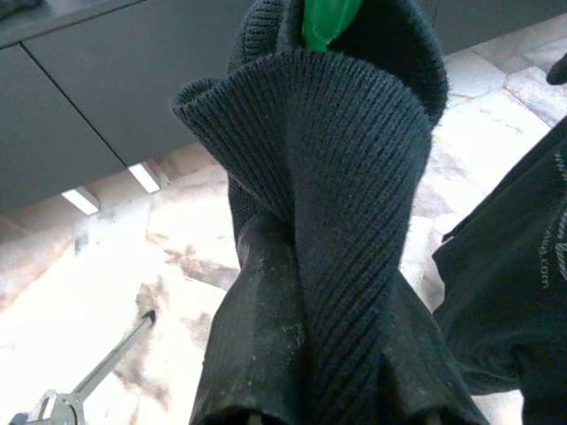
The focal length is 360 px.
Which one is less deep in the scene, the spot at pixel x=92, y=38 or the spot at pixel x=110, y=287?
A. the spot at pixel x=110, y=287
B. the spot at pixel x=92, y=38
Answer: B. the spot at pixel x=92, y=38
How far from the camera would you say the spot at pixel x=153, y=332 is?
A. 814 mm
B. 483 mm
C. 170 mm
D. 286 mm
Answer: A. 814 mm
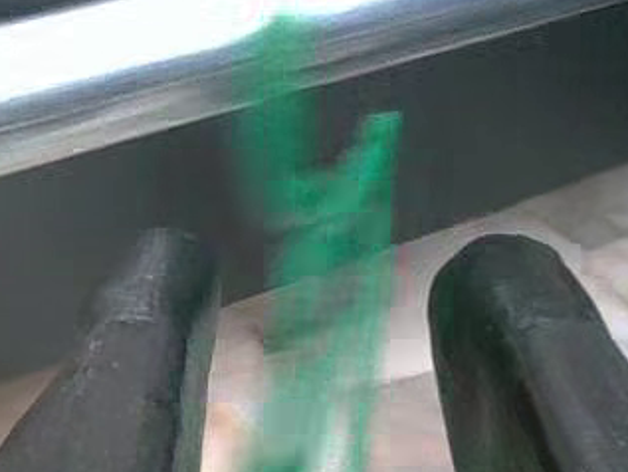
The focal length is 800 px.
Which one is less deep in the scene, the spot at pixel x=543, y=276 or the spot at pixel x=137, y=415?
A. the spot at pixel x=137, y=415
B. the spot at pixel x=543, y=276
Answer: A. the spot at pixel x=137, y=415
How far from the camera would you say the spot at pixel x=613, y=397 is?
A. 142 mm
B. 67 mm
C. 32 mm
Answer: B. 67 mm
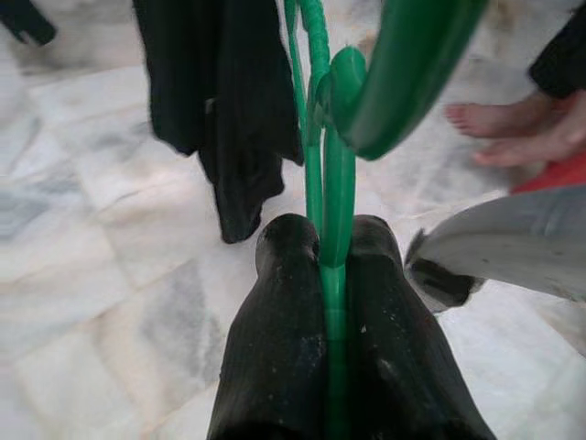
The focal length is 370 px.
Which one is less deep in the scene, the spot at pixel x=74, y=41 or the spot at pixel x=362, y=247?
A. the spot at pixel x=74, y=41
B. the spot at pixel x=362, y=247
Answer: B. the spot at pixel x=362, y=247
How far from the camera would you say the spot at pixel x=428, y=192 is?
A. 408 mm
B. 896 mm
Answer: B. 896 mm
